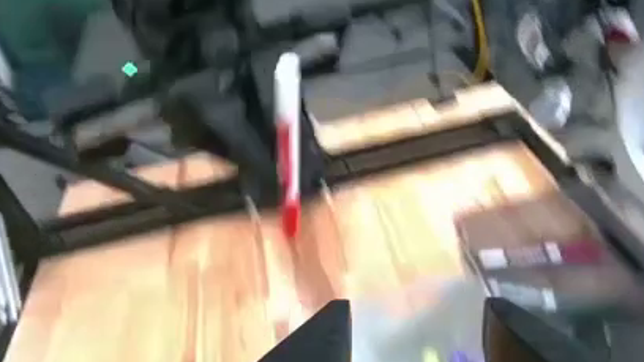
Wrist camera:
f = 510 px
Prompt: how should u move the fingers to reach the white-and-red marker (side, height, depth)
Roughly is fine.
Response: Left 6 cm; up 4 cm; forward 22 cm.

